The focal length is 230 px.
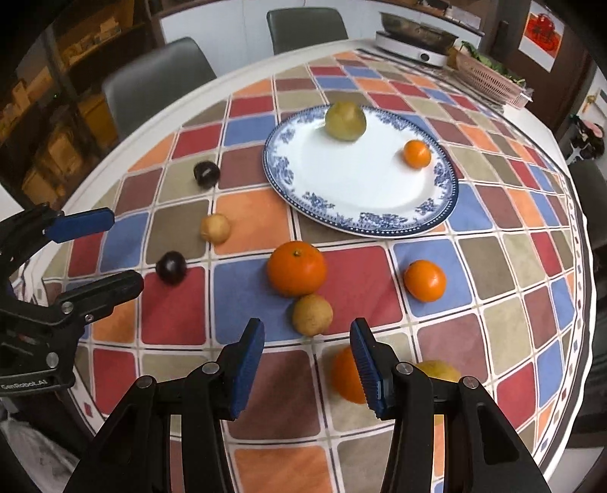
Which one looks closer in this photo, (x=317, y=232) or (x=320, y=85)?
(x=317, y=232)

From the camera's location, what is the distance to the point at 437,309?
0.560ft

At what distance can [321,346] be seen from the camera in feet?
0.53

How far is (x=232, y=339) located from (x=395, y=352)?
12.3 cm

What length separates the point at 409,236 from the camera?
0.20 m

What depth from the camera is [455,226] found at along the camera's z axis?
0.672ft

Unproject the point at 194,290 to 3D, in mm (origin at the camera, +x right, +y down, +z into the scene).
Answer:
(-94, 24, 178)

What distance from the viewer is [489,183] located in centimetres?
23.6

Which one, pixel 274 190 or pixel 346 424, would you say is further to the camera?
pixel 274 190

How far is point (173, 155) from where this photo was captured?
0.25m

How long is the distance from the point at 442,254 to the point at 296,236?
13.6cm

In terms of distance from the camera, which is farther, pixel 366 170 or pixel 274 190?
pixel 366 170

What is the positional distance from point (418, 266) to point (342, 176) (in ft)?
0.39

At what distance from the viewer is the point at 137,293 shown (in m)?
0.11

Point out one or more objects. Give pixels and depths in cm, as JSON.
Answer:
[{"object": "green pear", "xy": [345, 121], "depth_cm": 22.0}, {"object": "blue-rimmed white plate", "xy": [360, 224], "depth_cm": 18.9}, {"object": "small orange", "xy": [416, 153], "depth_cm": 21.5}]

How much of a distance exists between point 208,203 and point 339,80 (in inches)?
13.69

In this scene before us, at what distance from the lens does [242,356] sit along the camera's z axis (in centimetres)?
8.6

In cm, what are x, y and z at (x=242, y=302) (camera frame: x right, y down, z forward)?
(-5.0, 3.1, 17.5)
